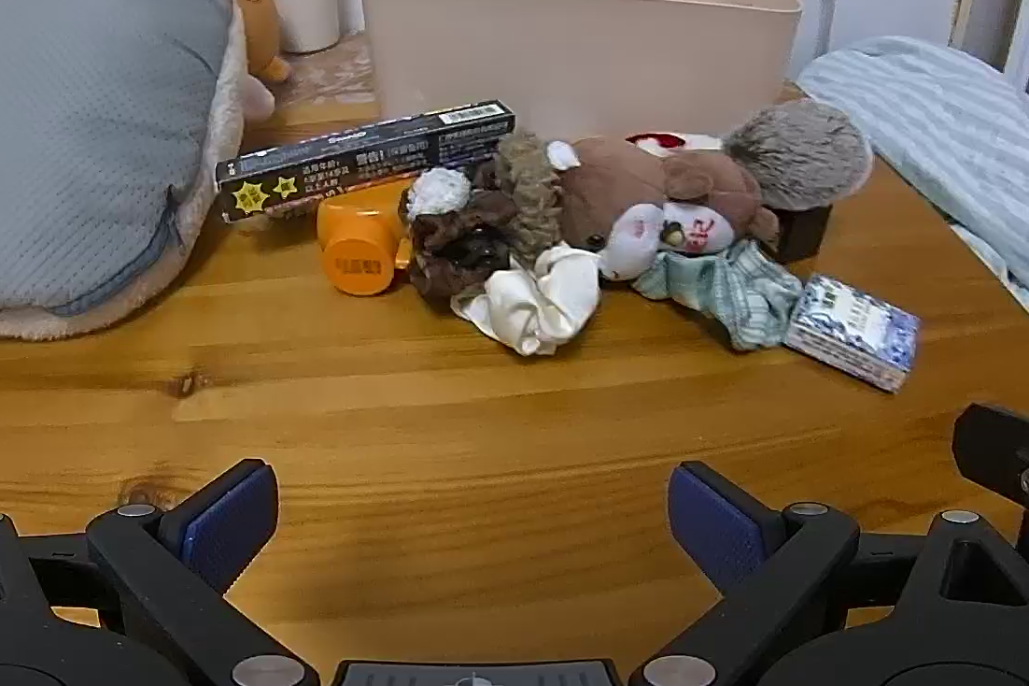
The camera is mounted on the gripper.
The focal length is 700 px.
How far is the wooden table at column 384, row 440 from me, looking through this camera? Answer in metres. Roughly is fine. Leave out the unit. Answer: 0.28
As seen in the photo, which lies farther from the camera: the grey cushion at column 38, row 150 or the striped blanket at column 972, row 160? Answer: striped blanket
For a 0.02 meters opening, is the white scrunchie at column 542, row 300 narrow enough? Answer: no
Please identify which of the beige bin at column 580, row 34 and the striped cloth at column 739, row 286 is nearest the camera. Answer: striped cloth
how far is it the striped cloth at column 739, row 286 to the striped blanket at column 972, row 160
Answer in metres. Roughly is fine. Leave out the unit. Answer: 0.39
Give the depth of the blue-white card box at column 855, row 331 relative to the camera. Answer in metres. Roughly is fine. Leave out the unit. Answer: 0.30
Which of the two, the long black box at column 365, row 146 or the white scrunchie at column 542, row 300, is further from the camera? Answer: long black box
